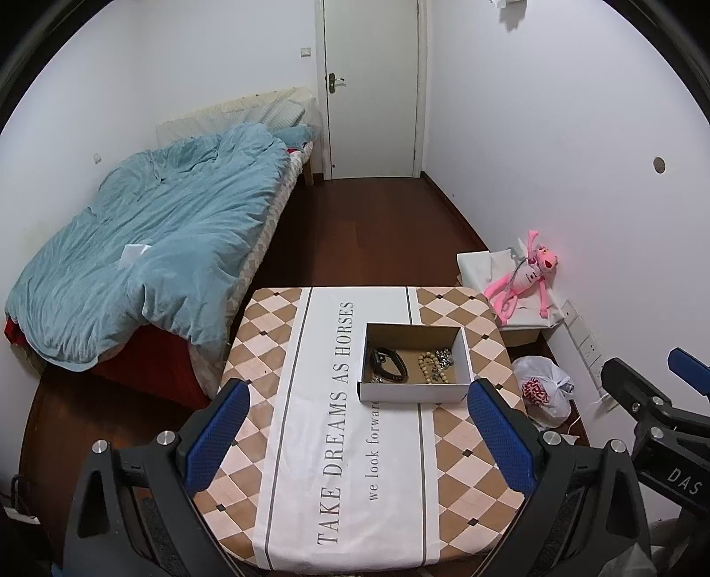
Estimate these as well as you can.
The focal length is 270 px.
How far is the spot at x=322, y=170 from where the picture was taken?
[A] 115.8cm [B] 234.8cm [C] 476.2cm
[B] 234.8cm
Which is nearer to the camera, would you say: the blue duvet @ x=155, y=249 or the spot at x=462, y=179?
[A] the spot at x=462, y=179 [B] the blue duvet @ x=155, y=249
[B] the blue duvet @ x=155, y=249
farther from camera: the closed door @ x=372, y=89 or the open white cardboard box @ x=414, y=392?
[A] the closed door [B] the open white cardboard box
[A] the closed door
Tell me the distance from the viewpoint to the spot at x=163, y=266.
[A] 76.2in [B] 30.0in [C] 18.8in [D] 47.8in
[C] 18.8in
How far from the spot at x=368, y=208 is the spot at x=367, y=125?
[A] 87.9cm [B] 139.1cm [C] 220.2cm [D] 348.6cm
[A] 87.9cm
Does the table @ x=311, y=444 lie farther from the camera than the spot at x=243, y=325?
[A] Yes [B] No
[B] No
